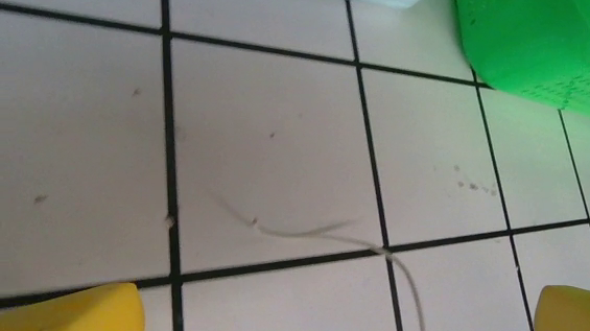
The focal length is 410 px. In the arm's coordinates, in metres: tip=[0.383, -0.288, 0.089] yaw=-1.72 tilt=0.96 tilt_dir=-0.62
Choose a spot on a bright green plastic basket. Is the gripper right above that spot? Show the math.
Bright green plastic basket: pixel (565, 12)
Going straight down, the gripper lands at: (222, 305)
Gap right in the picture ≈ 0.132 m
Gap up in the picture ≈ 0.138 m
Picture right, in the arm's axes = (cos(yaw), sin(yaw)) = (cos(-1.72), sin(-1.72)) = (-0.149, -0.989)
Picture up, in the arm's axes = (-sin(yaw), cos(yaw)) = (0.989, -0.149)
Move = gap right × picture right + gap up × picture up = 0.132 × (-0.149, -0.989) + 0.138 × (0.989, -0.149) = (0.117, -0.151) m
Goal = tip + move = (0.383, -0.288) + (0.117, -0.151) = (0.500, -0.439) m
Distance to move = √(0.117² + (-0.151)²) = 0.191 m
Lined up (within 0.02 m)? 0.191 ≥ 0.02, so no
